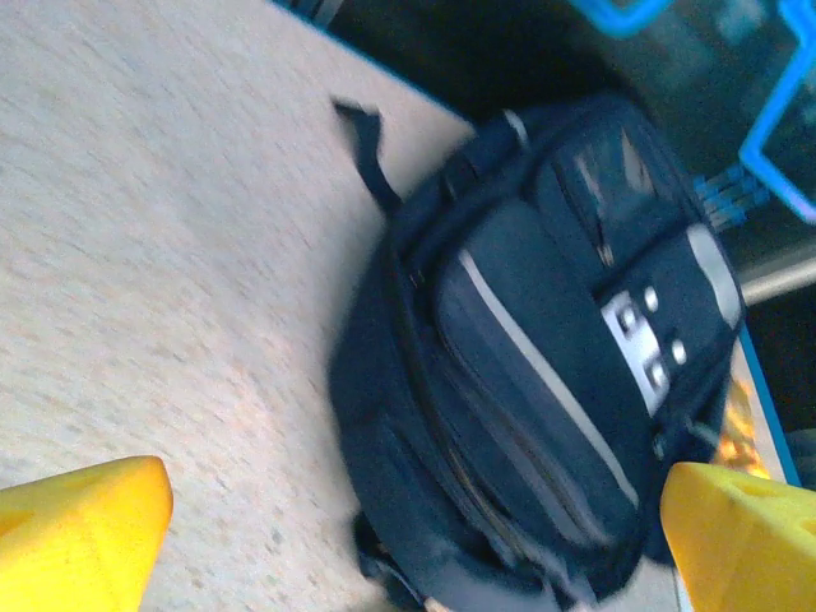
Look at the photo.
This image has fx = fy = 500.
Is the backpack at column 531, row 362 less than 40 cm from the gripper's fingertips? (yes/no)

Yes

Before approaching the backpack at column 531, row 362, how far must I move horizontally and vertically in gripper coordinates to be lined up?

Right 7.7 cm, then down 11.2 cm

